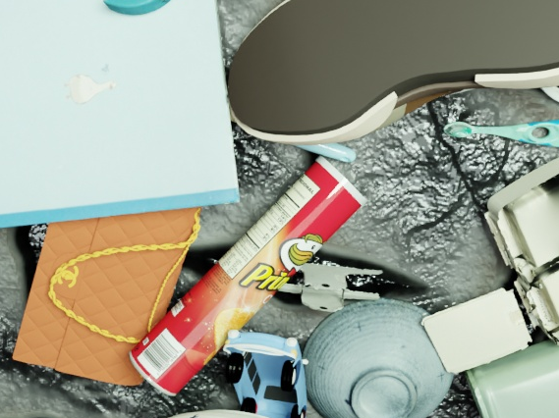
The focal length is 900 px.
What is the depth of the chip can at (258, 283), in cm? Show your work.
Edge pixels: (344, 177), (146, 379)
Real size parallel to the image plane ≈ 22.1 cm
Apparent size = √((344 - 146)² + (379 - 177)²) = 283 px
Distance = focal length · real size / apparent size = 900 · 22.1 / 283 = 70.3 cm
